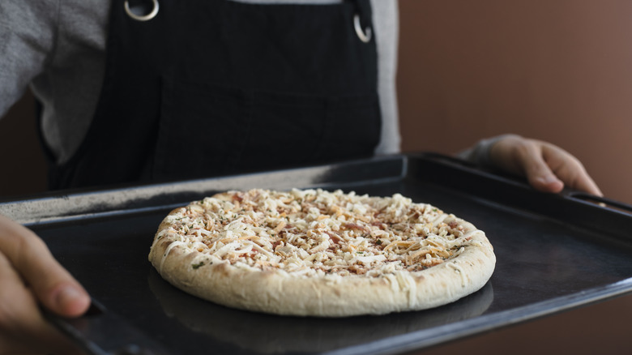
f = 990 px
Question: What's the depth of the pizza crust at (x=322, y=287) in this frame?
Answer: 28.4 inches

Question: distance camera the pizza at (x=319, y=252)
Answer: 31.2 inches

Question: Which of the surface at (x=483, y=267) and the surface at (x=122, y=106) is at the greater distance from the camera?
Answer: The surface at (x=122, y=106)

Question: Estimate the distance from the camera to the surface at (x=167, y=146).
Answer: 42.4 inches

